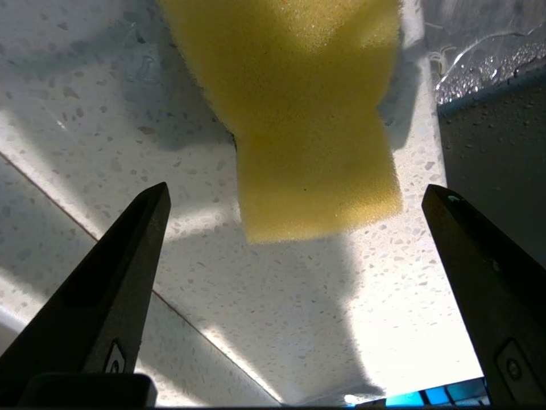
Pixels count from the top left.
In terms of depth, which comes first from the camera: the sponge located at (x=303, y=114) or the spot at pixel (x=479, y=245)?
spot at pixel (x=479, y=245)
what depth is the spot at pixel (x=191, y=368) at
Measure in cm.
20.5
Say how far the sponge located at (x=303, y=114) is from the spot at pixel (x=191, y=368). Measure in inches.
6.2
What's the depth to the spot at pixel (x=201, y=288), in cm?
19.8
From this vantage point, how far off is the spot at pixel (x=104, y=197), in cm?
15.3
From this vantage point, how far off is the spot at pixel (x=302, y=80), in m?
0.115
